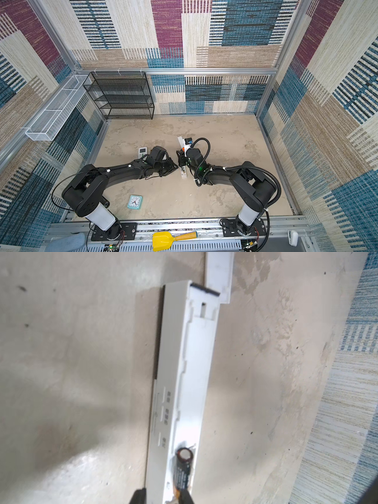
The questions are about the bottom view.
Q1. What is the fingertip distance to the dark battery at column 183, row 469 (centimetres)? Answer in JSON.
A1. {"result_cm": 3.2}

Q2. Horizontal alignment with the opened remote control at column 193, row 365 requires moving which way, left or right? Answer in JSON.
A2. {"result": "right"}

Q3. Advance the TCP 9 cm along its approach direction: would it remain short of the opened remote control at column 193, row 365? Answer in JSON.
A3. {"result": false}

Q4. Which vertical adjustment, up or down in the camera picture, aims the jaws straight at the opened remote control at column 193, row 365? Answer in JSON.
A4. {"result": "up"}

